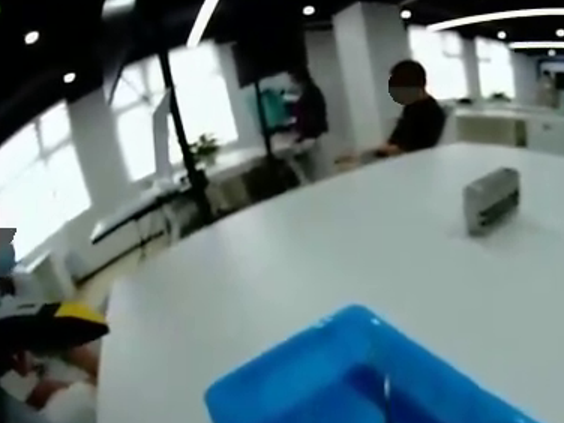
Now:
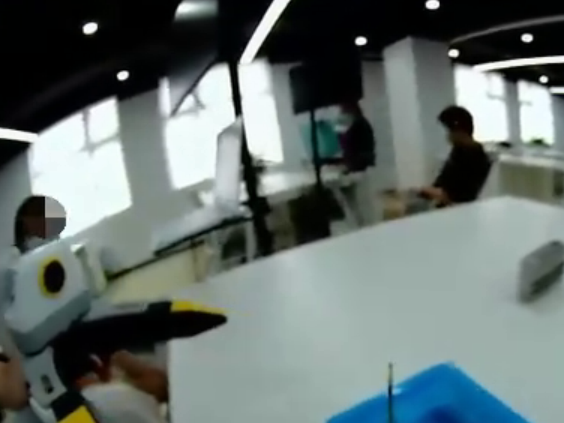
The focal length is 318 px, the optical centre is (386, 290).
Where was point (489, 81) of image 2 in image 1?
[445, 40]
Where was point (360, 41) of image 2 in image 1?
[308, 10]
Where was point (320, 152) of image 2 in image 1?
[268, 122]
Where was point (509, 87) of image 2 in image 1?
[466, 45]
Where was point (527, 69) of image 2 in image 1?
[483, 26]
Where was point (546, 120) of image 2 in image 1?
[506, 75]
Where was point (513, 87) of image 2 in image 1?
[470, 45]
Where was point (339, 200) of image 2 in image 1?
[294, 168]
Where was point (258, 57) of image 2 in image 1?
[204, 40]
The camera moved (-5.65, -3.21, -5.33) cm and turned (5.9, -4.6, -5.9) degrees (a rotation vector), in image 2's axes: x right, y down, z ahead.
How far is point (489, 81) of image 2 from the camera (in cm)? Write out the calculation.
Match in image 1: (445, 40)
Lens distortion: too large to triangulate
Depth by eye ≈ 444.1 cm
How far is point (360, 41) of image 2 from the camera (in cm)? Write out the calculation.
Match in image 1: (308, 10)
Lens distortion: too large to triangulate
Depth by eye ≈ 337.2 cm
